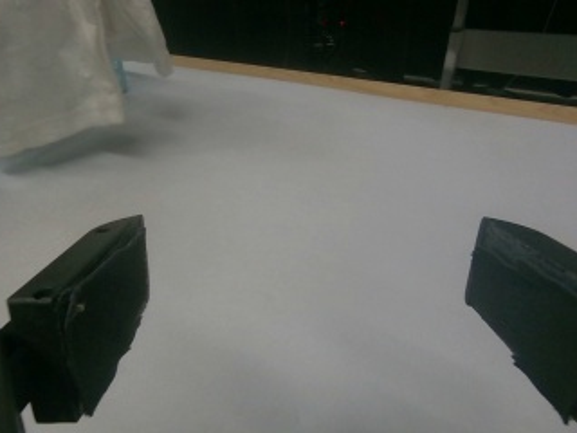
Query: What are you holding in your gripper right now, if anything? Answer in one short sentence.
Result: I'm not holding anything; my gripper is open and empty.
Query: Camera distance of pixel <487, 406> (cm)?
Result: It's 17.0 cm away.
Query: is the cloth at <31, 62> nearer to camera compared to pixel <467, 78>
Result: Yes.
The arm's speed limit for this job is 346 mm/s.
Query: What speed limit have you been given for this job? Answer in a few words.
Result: 346 mm/s
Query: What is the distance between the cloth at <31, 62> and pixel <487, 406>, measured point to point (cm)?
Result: Roughly 37.5 cm.
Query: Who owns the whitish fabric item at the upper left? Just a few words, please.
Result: Can't tell from the photo.
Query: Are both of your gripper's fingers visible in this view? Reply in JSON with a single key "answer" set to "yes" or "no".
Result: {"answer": "yes"}
